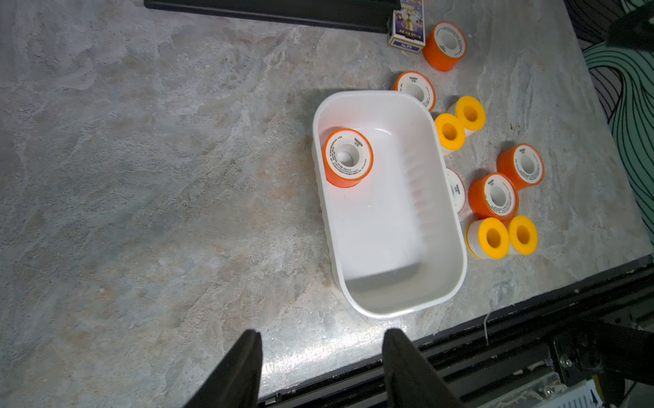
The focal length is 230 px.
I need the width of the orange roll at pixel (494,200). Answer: 0.078 m.
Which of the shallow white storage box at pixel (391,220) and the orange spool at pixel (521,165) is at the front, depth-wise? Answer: The shallow white storage box.
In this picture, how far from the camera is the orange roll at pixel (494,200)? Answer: 0.362 m.
